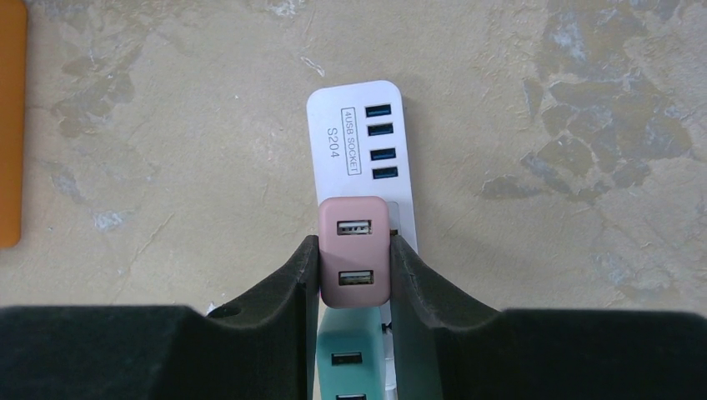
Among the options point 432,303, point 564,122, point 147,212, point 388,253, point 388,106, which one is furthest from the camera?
point 147,212

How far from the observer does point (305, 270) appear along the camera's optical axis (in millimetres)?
105

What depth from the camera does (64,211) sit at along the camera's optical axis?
0.231m

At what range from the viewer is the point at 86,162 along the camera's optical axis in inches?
8.95

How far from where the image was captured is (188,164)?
0.729 feet

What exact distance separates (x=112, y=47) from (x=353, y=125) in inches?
6.44

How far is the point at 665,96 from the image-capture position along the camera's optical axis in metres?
0.197

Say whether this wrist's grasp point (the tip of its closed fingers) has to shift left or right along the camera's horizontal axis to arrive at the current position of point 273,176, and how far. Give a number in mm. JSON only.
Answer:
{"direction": "left", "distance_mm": 51}

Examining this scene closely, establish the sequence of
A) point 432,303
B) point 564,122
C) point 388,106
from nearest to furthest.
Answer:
point 432,303, point 388,106, point 564,122

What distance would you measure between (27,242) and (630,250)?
375 mm

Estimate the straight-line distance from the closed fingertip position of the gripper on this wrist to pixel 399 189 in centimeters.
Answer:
4.6

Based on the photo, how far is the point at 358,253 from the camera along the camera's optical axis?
129 mm

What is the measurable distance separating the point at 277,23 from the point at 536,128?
161 mm

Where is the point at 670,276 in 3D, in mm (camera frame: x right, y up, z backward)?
(177, -40, -205)

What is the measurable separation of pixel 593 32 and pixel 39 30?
0.328m

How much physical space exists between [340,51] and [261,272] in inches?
5.53

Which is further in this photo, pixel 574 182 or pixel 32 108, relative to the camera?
pixel 32 108

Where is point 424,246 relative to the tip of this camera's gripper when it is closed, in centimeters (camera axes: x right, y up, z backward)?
(4.0, -0.9, -6.5)

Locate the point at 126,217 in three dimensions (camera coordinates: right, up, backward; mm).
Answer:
(-149, -7, -228)

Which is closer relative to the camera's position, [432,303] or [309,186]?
[432,303]

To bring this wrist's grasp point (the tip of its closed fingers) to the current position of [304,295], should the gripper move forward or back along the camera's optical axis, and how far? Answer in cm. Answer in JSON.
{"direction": "back", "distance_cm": 6.4}

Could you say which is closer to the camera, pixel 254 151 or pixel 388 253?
pixel 388 253

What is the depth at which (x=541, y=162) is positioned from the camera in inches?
8.08

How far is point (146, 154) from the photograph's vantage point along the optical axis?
224mm

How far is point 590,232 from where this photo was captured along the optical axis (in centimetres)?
20.6

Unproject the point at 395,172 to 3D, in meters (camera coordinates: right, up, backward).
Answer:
(0.018, 0.017, -0.183)

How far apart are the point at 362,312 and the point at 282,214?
0.304ft
